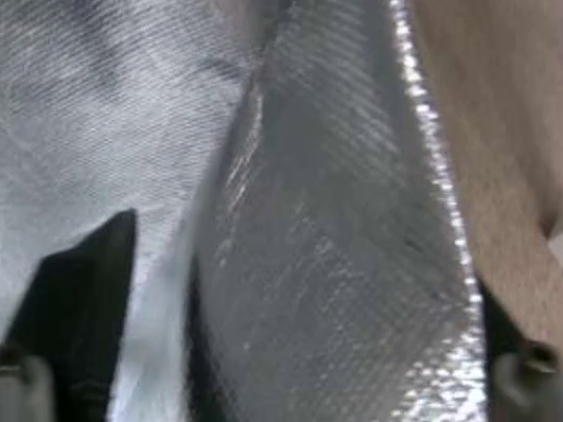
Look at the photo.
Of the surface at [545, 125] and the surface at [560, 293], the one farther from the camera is the surface at [545, 125].
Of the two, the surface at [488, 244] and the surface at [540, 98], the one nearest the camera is the surface at [488, 244].
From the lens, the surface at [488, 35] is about 73.8 cm away.
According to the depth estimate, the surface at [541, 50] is 79.2 cm from the camera.
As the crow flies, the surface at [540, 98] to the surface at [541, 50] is 8.9 cm.
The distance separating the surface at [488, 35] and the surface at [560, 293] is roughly 29.0 cm.
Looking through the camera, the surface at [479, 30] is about 73.2 cm away.
